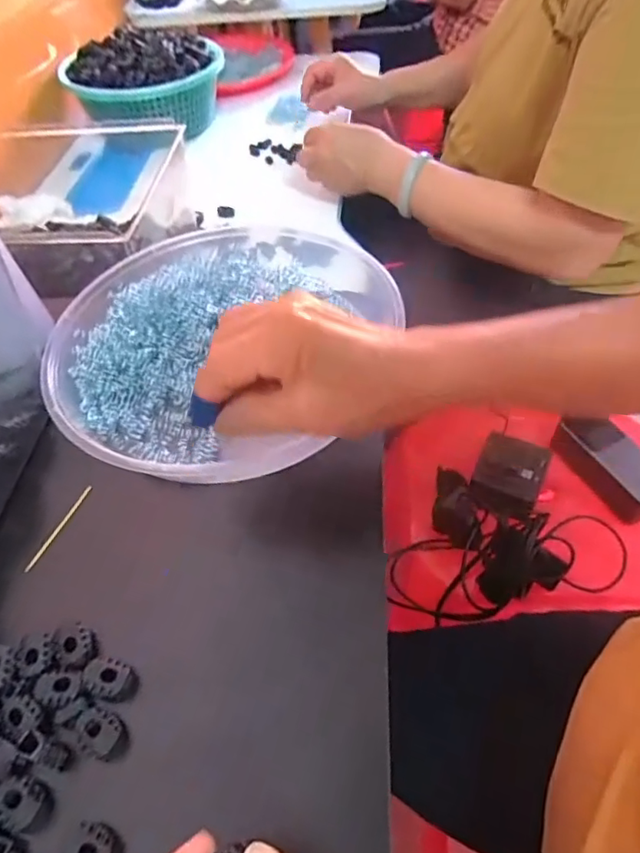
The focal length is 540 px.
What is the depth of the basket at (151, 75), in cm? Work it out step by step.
Edges: (57, 68), (216, 99)
True size ≈ 24.6 cm
Apparent size = √((216 - 57)² + (99 - 68)²) = 162 px
Depth = focal length × true size / apparent size = 540 × 24.6 / 162 = 82.0 cm
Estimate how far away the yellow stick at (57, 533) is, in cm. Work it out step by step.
Edges: (91, 486), (25, 573)
True size ≈ 6.4 cm
Apparent size = √((91 - 25)² + (573 - 486)²) = 109 px
Depth = focal length × true size / apparent size = 540 × 6.4 / 109 = 31.7 cm
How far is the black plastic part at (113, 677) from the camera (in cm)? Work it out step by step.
Edges: (82, 679), (138, 679)
True size ≈ 2.7 cm
Apparent size = 138 - 82 = 56 px
Depth = focal length × true size / apparent size = 540 × 2.7 / 56 = 26.0 cm
